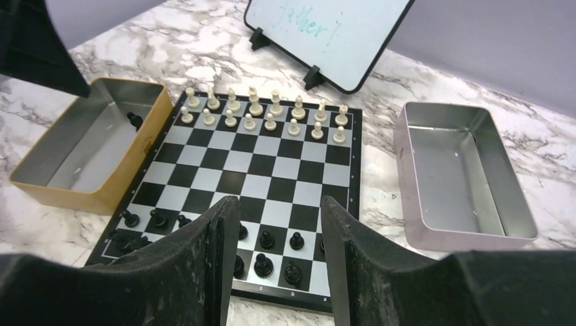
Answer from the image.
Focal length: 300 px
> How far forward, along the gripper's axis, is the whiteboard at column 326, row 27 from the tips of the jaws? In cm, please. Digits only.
37.9
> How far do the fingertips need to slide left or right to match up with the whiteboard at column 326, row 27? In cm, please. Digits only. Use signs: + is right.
+6.4
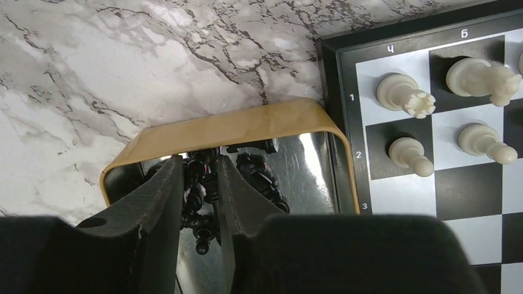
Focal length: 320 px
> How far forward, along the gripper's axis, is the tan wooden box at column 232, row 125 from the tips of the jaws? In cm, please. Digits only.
1.9
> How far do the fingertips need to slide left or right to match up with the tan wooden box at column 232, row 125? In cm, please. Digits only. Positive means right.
+1.6
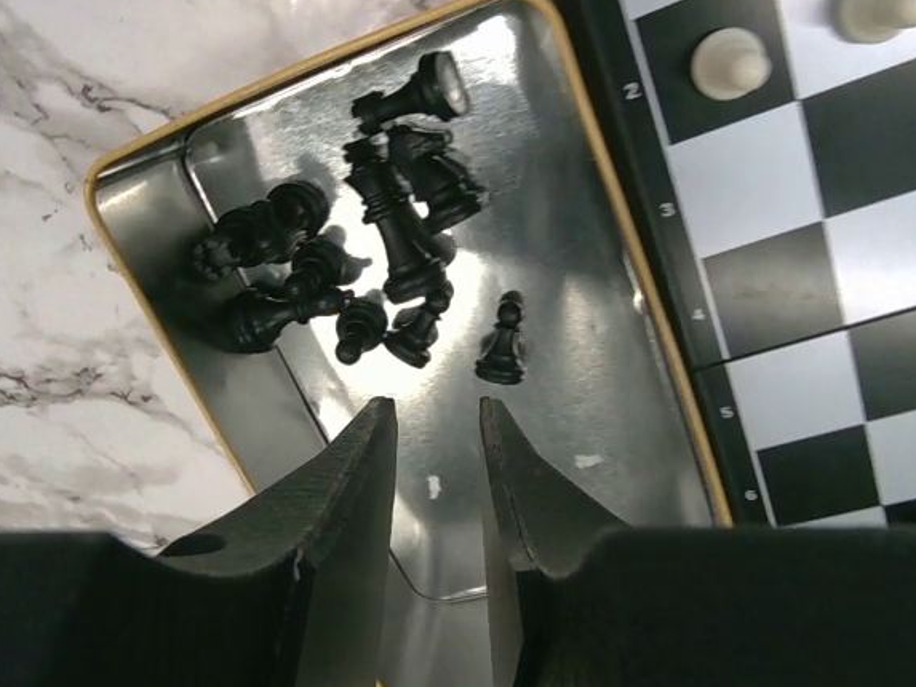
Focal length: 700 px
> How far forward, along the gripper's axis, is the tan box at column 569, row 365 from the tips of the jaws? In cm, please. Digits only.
4.8
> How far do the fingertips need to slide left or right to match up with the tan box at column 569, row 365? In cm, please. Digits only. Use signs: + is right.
+3.9
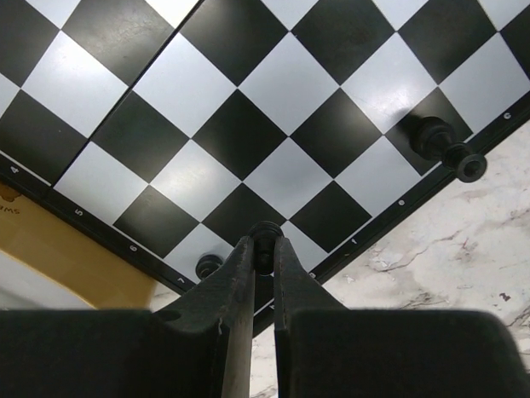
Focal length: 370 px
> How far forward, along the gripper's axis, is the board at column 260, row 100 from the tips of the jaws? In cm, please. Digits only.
5.5
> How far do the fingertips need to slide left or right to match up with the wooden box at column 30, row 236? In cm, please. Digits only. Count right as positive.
-10.6
